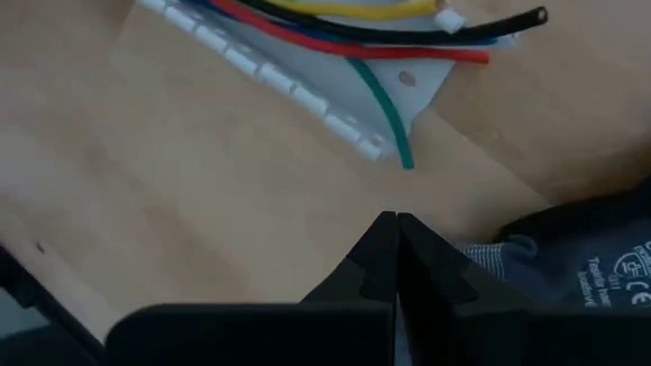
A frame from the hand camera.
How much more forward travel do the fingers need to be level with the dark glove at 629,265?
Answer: Something like 1.0 centimeters.
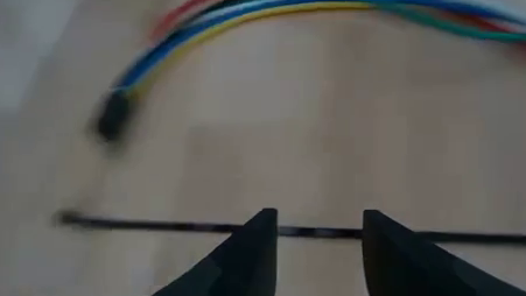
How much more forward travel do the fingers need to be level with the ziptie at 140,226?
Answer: Something like 8.9 centimeters.
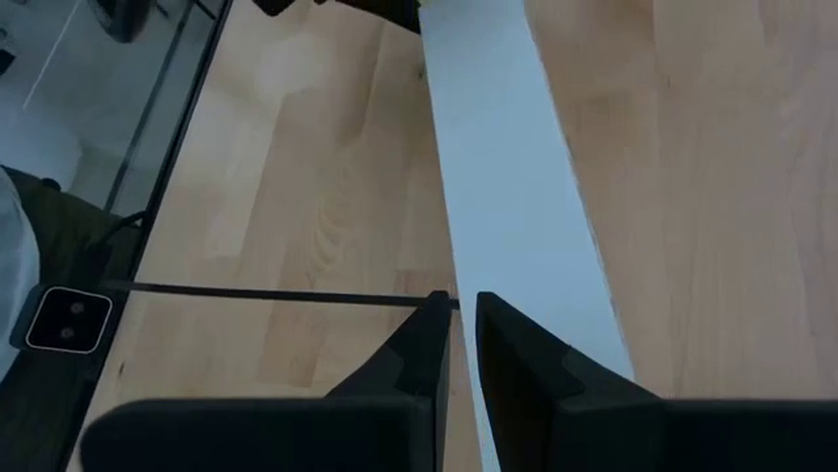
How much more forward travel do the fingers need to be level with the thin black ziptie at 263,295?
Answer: Something like 17.5 centimeters.
